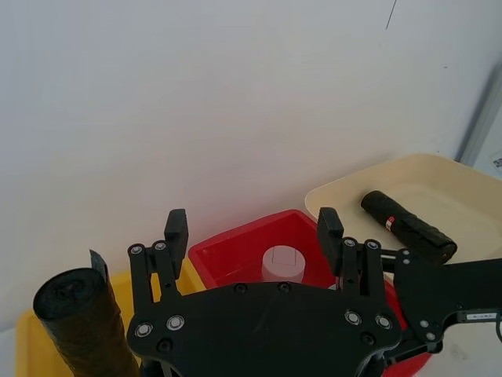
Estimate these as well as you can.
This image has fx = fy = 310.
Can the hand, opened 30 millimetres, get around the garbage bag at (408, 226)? Nope.
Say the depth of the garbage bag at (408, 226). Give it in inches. That's 20.2 inches.
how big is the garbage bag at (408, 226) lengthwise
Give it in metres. Roughly 0.175 metres at its longest.
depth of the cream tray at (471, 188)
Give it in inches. The cream tray at (471, 188) sits about 24.5 inches away.
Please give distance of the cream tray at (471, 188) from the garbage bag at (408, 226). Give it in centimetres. roughly 22.4 centimetres
